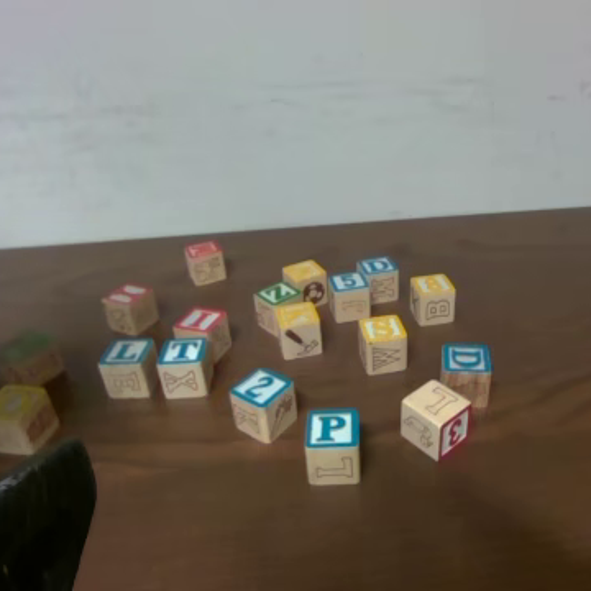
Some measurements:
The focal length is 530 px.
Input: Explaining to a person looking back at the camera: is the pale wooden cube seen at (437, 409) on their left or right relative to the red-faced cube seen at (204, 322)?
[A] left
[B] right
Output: A
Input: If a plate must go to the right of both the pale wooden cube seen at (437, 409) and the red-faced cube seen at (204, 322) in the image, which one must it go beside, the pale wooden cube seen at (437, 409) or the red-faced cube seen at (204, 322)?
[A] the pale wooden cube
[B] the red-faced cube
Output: A
